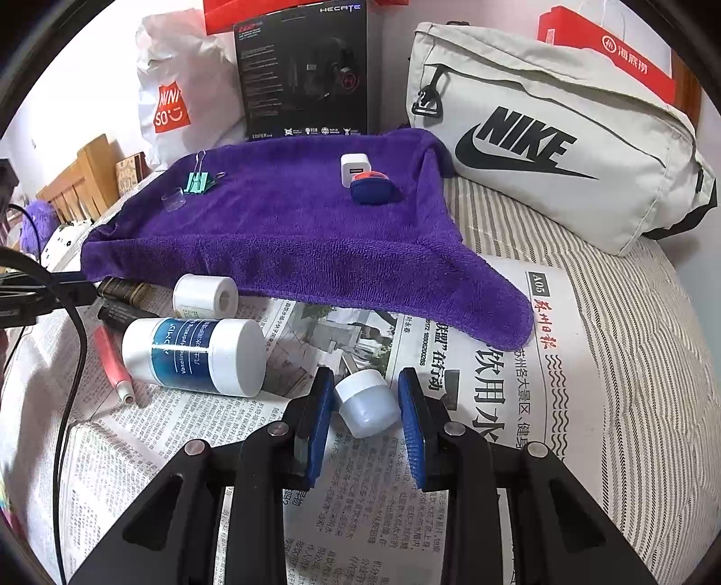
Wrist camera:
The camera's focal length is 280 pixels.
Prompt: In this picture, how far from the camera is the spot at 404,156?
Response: 25.5 centimetres

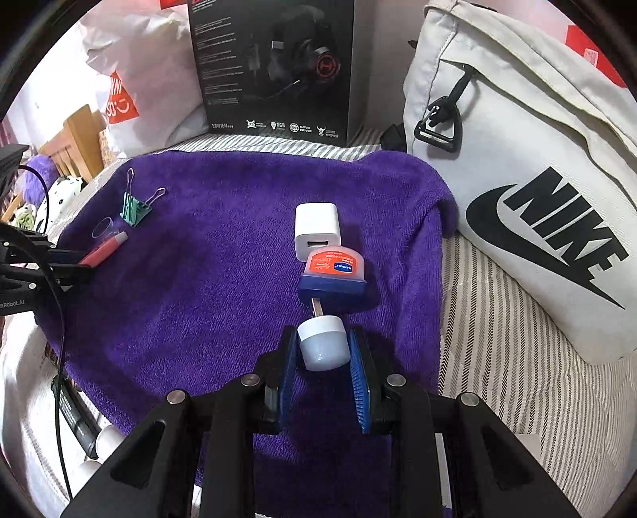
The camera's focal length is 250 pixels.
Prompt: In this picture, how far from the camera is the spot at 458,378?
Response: 11.6 centimetres

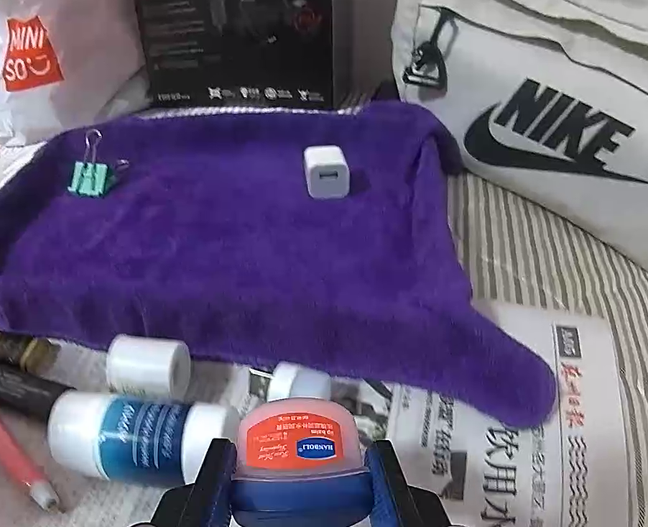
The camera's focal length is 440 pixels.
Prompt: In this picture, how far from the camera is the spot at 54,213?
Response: 31.0 centimetres

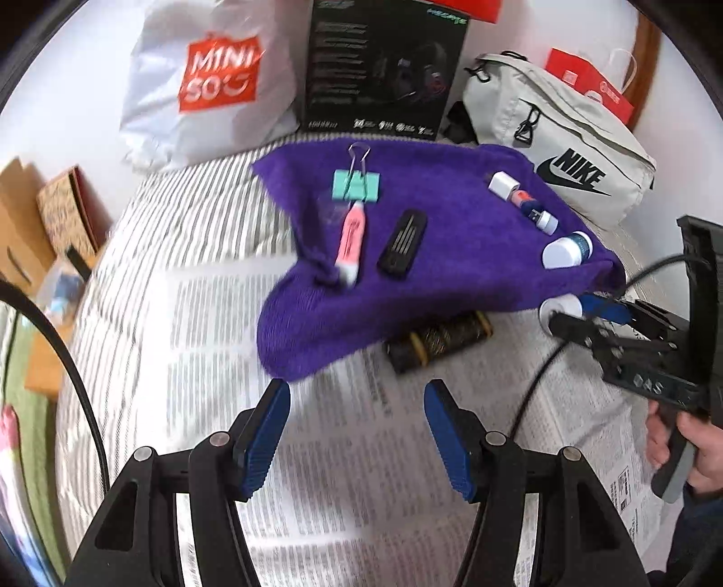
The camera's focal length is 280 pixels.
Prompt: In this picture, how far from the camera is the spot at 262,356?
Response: 14.3 centimetres

